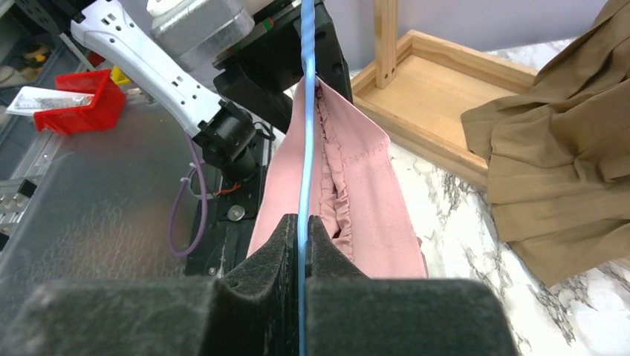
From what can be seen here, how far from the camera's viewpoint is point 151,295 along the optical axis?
0.033 meters

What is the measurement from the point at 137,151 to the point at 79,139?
0.576 ft

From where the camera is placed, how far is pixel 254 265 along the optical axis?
0.283 ft

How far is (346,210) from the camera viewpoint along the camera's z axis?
0.222 meters

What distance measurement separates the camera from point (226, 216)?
54.7 centimetres

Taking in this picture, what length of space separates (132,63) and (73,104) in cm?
44.8

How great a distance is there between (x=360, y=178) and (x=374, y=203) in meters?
0.022

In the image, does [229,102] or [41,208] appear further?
[41,208]

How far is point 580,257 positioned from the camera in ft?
1.235

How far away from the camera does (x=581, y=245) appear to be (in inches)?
14.91

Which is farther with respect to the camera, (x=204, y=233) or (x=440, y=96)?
(x=440, y=96)

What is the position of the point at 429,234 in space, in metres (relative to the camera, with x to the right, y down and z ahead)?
(0.165, 0.081, 0.473)

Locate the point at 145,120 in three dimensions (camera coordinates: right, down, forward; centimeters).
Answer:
(-39.1, -13.6, 73.3)

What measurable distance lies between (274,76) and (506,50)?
63.6 centimetres

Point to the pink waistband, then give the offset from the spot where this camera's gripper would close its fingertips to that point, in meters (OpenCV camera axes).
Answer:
(356, 186), offset (0.033, -0.014, 0.074)

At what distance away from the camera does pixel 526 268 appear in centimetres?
42.4

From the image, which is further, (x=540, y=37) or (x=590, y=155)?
(x=540, y=37)

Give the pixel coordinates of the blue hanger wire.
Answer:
(308,148)

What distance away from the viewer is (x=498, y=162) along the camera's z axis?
453mm
